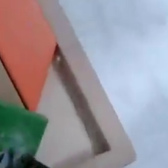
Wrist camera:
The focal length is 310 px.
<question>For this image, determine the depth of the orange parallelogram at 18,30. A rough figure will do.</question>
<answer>13 cm</answer>
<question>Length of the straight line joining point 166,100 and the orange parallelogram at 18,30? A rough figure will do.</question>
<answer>8 cm</answer>
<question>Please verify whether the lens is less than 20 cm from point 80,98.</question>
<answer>yes</answer>
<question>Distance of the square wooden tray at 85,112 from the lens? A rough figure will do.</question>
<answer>14 cm</answer>
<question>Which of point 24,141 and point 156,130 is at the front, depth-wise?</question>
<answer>point 24,141</answer>
